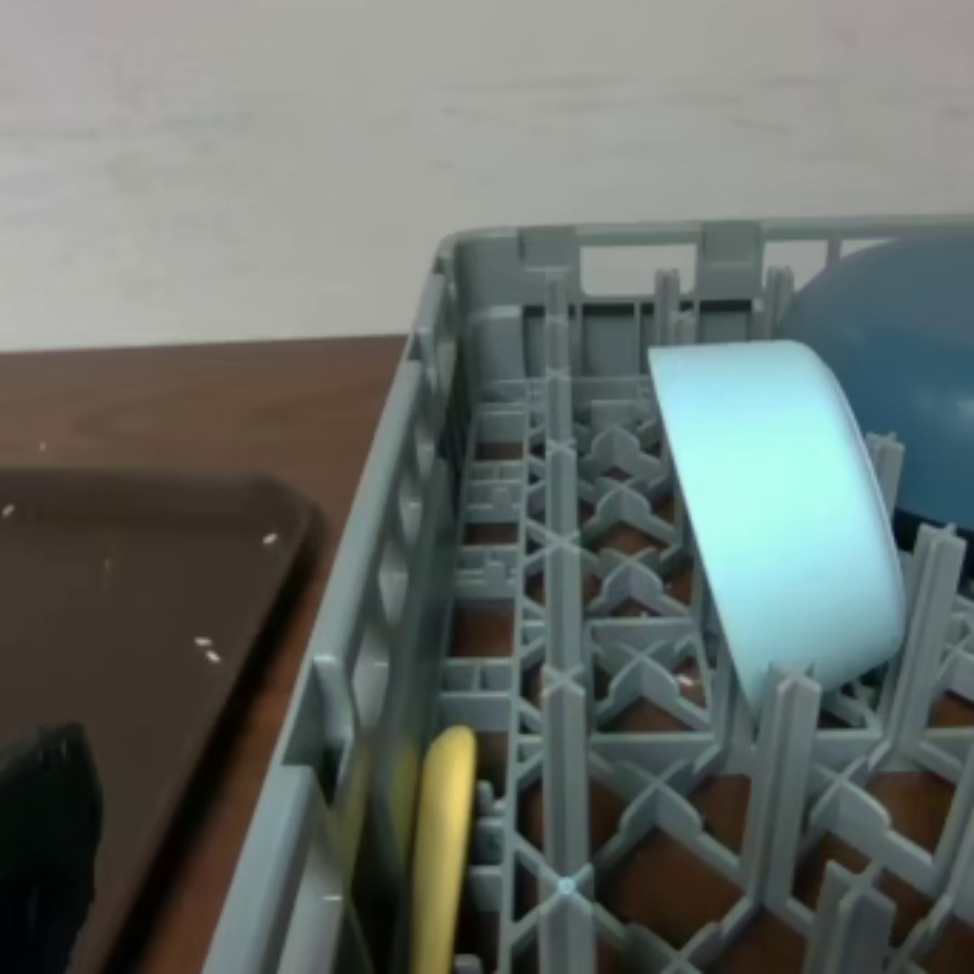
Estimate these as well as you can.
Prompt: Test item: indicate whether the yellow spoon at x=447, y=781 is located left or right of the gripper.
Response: The answer is left.

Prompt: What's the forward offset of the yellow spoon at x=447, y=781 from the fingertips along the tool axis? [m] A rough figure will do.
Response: Close to 0.13 m.

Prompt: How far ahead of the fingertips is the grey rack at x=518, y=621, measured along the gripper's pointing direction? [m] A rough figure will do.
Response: 0.22 m from the fingertips.

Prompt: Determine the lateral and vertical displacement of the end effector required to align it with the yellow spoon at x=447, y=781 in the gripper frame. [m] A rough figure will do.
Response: Move the gripper 0.03 m left and 0.12 m down.

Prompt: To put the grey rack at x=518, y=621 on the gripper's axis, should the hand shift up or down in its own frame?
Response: To aim directly at the grey rack at x=518, y=621, the end effector must shift, in its own frame, down.

